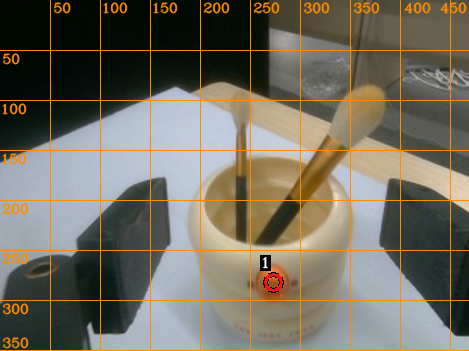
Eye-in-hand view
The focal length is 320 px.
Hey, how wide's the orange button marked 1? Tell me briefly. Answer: Best guess: 2.1 cm.
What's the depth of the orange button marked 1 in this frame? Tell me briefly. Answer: I'd say 16.0 cm.
